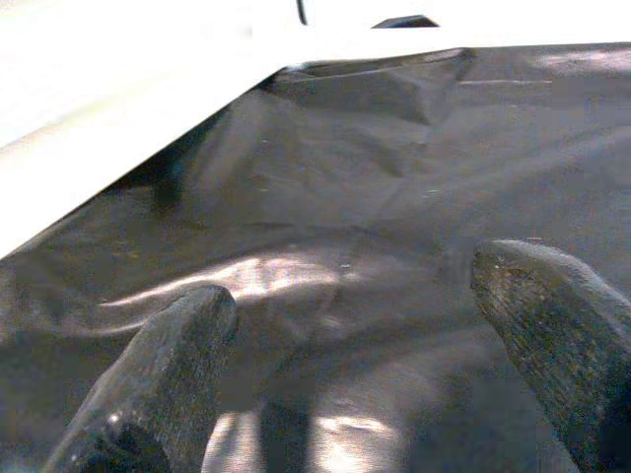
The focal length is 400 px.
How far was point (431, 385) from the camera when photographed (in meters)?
0.14

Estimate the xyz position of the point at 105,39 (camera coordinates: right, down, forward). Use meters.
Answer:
(-0.127, -0.116, 0.239)

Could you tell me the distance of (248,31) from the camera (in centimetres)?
34.3

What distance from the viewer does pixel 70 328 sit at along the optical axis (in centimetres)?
17.5

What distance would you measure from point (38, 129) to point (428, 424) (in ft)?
0.79

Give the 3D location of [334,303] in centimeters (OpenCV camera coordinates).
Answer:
(0.8, 3.1, 17.6)

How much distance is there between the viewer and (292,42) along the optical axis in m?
0.40

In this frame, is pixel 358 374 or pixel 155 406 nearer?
pixel 155 406

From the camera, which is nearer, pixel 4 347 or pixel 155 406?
pixel 155 406

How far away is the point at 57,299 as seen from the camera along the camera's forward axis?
19.0cm

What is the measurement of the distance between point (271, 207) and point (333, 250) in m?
0.07

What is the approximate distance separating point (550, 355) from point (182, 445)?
2.68 inches

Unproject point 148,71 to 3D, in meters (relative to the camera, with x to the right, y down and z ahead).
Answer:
(-0.114, -0.109, 0.270)

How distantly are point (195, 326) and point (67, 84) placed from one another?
21.7 cm

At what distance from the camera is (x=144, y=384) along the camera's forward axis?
0.203ft

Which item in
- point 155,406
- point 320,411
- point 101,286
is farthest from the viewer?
point 101,286

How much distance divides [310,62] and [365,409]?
1.236ft

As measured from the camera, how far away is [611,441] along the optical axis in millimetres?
62

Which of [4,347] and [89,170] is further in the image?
[89,170]

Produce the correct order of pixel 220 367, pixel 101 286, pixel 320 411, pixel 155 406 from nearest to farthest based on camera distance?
pixel 155 406
pixel 220 367
pixel 320 411
pixel 101 286

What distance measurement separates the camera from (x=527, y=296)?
0.08 m

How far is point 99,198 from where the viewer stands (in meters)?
0.27

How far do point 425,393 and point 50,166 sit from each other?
231 mm
